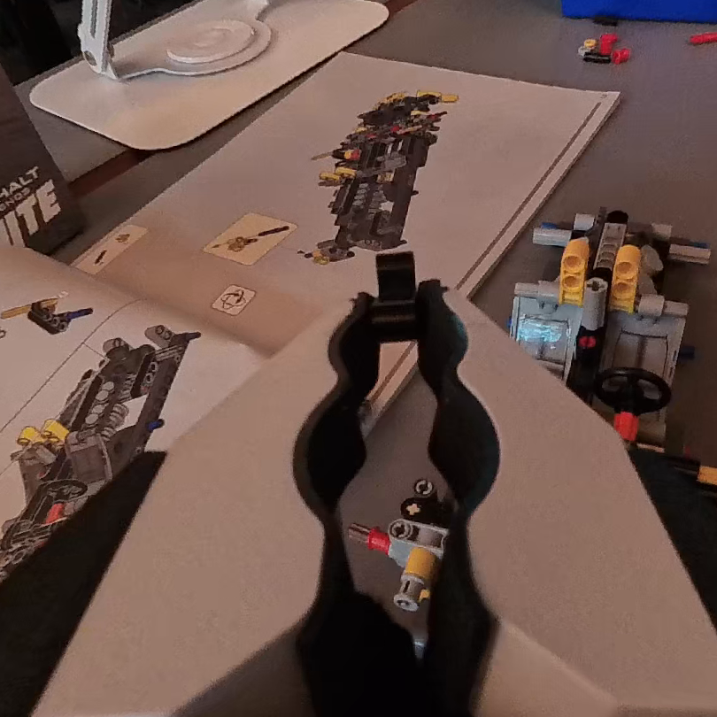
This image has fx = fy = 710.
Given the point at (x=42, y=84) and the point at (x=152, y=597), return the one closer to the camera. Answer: From the camera's viewpoint, the closer of the point at (x=42, y=84) and the point at (x=152, y=597) is the point at (x=152, y=597).
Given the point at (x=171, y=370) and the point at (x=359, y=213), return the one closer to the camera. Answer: From the camera's viewpoint, the closer of the point at (x=171, y=370) and the point at (x=359, y=213) is the point at (x=171, y=370).
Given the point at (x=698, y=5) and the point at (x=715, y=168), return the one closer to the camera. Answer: From the camera's viewpoint, the closer of the point at (x=698, y=5) and the point at (x=715, y=168) is the point at (x=715, y=168).
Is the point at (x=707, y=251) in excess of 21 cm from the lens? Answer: yes
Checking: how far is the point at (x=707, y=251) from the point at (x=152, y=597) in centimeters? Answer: Measured in 3D, the distance from the point at (x=707, y=251) to the point at (x=152, y=597) is 27.3 cm.
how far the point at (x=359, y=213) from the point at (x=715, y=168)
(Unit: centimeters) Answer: The point at (x=715, y=168) lies at a distance from the point at (x=359, y=213) of about 17.8 cm.
